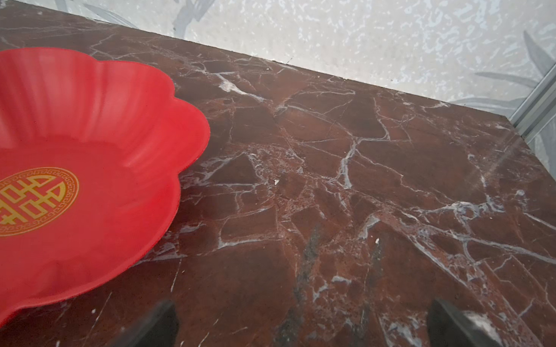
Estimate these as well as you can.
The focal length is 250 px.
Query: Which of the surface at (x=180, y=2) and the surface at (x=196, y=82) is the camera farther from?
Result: The surface at (x=180, y=2).
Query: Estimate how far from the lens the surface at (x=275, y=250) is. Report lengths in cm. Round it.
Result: Approximately 20 cm.
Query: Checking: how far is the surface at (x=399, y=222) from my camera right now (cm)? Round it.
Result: Approximately 23 cm.
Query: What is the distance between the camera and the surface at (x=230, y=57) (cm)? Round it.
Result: Approximately 40 cm.
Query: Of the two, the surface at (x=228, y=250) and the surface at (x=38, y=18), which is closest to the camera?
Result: The surface at (x=228, y=250).
